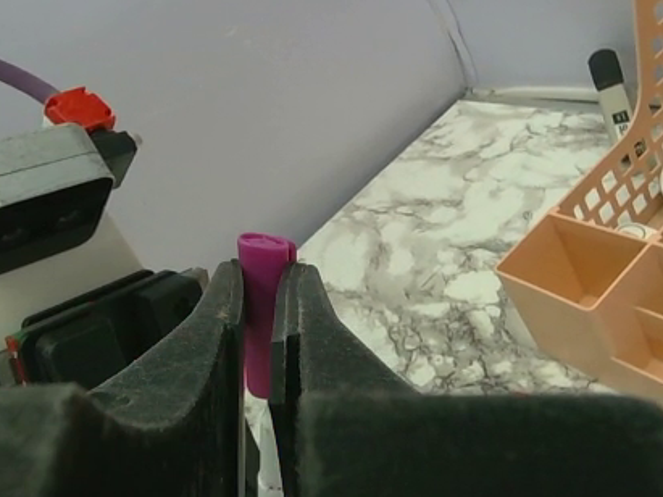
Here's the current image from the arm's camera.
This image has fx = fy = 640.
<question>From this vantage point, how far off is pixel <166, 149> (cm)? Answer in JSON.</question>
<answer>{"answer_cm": 71.3}</answer>
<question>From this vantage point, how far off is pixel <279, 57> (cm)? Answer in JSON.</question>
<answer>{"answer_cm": 74.9}</answer>
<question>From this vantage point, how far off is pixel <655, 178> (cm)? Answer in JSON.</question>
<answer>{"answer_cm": 52.4}</answer>
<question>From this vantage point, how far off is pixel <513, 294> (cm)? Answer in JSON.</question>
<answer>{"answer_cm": 46.1}</answer>
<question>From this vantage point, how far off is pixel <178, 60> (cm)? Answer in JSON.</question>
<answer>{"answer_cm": 69.2}</answer>
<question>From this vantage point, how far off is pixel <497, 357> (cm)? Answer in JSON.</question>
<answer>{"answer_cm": 51.8}</answer>
